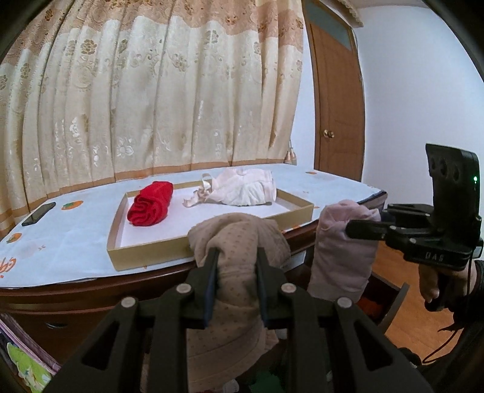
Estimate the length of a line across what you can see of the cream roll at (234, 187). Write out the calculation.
True size ≈ 14.8 cm
Edges: (198, 188), (275, 186)
Size in pixels = √((275 - 198)² + (188 - 186)²) = 77 px
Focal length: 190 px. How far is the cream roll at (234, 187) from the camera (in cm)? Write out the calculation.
Distance from the camera = focal length × true size / size in pixels = 190 × 14.8 / 77 = 36.5 cm
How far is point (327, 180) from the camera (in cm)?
58.9
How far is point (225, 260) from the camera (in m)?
0.100
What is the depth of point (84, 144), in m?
0.481
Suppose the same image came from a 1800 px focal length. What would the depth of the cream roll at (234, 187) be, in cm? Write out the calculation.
Distance from the camera = focal length × true size / size in pixels = 1800 × 14.8 / 77 = 346.0 cm
